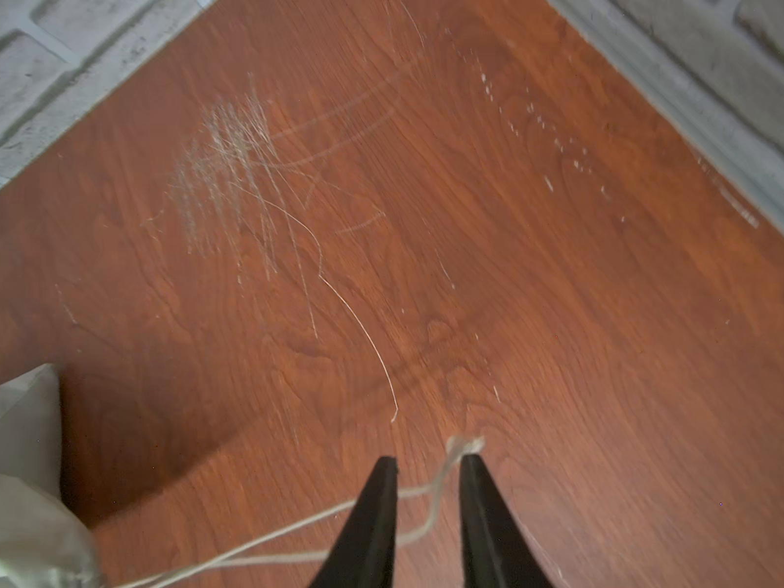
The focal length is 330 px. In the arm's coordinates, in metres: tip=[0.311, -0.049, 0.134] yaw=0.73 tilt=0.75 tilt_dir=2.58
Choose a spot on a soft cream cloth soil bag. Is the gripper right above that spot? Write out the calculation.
Soft cream cloth soil bag: at (44, 564)
Going straight down, the gripper lands at: (481, 423)
Offset right in the picture ≈ -0.264 m
Offset up in the picture ≈ -0.080 m
Picture right, in the arm's axes = (cos(yaw), sin(yaw)) = (cos(0.73), sin(0.73)) = (0.745, 0.667)
Picture up, in the arm's axes = (-sin(yaw), cos(yaw)) = (-0.667, 0.745)
Move = offset right * picture right + offset up * picture up = -0.264 * (0.745, 0.667) + (-0.080) * (-0.667, 0.745) = (-0.143, -0.236) m
New position = tip + move = (0.311, -0.049) + (-0.143, -0.236) = (0.168, -0.285) m
Length of the move = sqrt((-0.143)^2 + (-0.236)^2) = 0.276 m
Lined up (within 0.02 m)? 0.276 >= 0.02, so no
